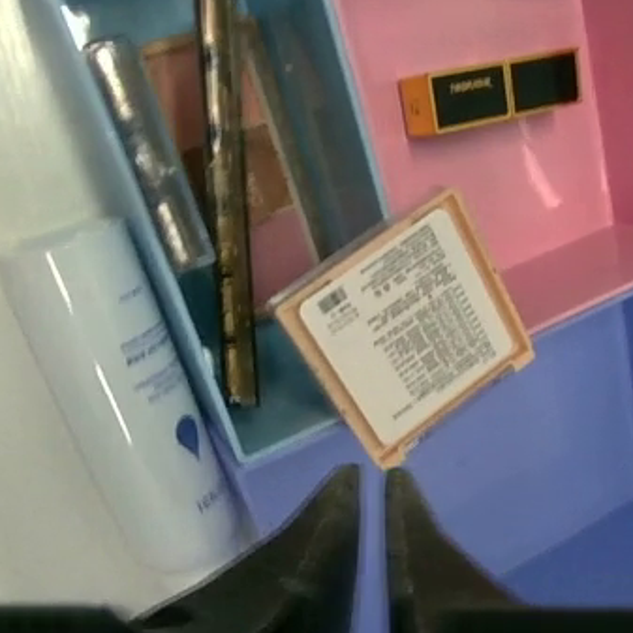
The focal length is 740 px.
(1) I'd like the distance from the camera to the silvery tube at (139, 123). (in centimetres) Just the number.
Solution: 20.0
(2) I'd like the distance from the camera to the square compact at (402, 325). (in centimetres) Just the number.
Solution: 23.8
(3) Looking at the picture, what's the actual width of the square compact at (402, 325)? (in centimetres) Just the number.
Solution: 7.0
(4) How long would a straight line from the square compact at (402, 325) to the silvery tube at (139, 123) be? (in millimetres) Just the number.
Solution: 97
